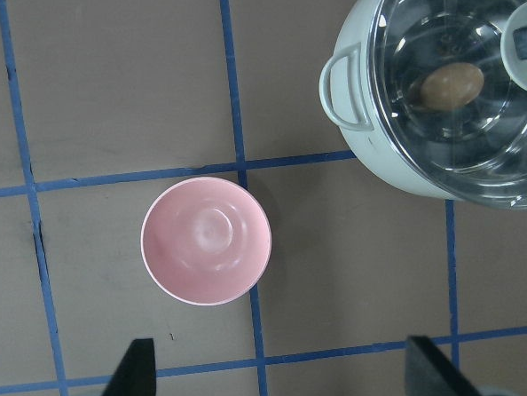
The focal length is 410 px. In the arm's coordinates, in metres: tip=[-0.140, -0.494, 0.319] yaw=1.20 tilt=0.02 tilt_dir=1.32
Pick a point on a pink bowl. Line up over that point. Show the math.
Pink bowl: pixel (206, 231)
Going straight down, the gripper lands at: (250, 225)
Gap right in the image ≈ -0.050 m
Gap up in the image ≈ -0.010 m
Image right, in the arm's axes = (cos(yaw), sin(yaw)) = (cos(1.20), sin(1.20)) = (0.362, 0.932)
Image up, in the arm's axes = (-sin(yaw), cos(yaw)) = (-0.932, 0.362)
Move = gap right * image right + gap up * image up = -0.050 * (0.362, 0.932) + (-0.010) * (-0.932, 0.362) = (-0.009, -0.050) m
Goal = tip + move = (-0.140, -0.494) + (-0.009, -0.050) = (-0.149, -0.544) m
Length of the move = sqrt((-0.009)^2 + (-0.050)^2) = 0.051 m
Lined up to begin with (within 0.02 m)? 0.051 >= 0.02, so no
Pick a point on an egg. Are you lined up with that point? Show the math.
Egg: pixel (454, 84)
Going straight down, the gripper lands at: (250, 225)
Gap right in the image ≈ 0.195 m
Gap up in the image ≈ 0.141 m
Image right, in the arm's axes = (cos(yaw), sin(yaw)) = (cos(1.20), sin(1.20)) = (0.362, 0.932)
Image up, in the arm's axes = (-sin(yaw), cos(yaw)) = (-0.932, 0.362)
Move = gap right * image right + gap up * image up = 0.195 * (0.362, 0.932) + 0.141 * (-0.932, 0.362) = (-0.061, 0.233) m
Goal = tip + move = (-0.140, -0.494) + (-0.061, 0.233) = (-0.201, -0.261) m
Length of the move = sqrt((-0.061)^2 + 0.233^2) = 0.241 m
Lined up (within 0.02 m)? 0.241 >= 0.02, so no
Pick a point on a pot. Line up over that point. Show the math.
Pot: pixel (423, 80)
Going straight down, the gripper lands at: (250, 225)
Gap right in the image ≈ 0.175 m
Gap up in the image ≈ 0.149 m
Image right, in the arm's axes = (cos(yaw), sin(yaw)) = (cos(1.20), sin(1.20)) = (0.362, 0.932)
Image up, in the arm's axes = (-sin(yaw), cos(yaw)) = (-0.932, 0.362)
Move = gap right * image right + gap up * image up = 0.175 * (0.362, 0.932) + 0.149 * (-0.932, 0.362) = (-0.076, 0.217) m
Goal = tip + move = (-0.140, -0.494) + (-0.076, 0.217) = (-0.216, -0.277) m
Length of the move = sqrt((-0.076)^2 + 0.217^2) = 0.230 m
Lined up to begin with (within 0.02 m)? 0.230 >= 0.02, so no
